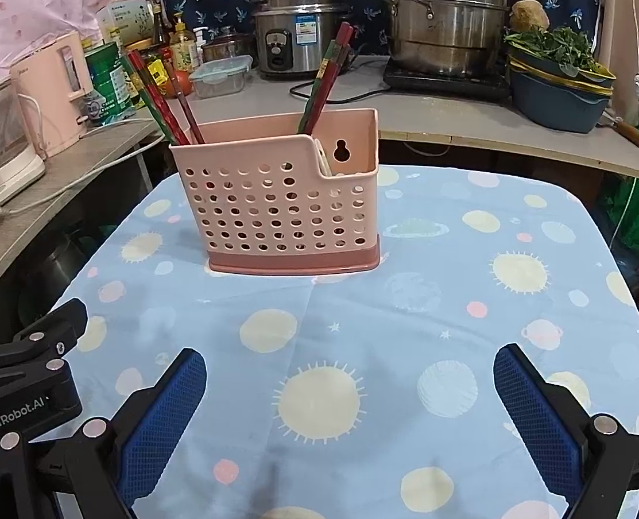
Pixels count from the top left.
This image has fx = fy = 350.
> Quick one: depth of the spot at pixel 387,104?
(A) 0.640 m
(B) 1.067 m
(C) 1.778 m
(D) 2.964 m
(A)
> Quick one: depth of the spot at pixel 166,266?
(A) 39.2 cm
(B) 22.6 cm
(A)
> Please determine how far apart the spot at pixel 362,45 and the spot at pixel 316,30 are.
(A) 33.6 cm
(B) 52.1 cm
(A)
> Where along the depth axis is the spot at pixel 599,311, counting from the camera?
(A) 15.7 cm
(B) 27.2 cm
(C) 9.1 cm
(B)
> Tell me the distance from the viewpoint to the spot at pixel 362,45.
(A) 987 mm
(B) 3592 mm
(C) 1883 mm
(A)
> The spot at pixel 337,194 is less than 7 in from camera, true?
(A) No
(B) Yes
(A)
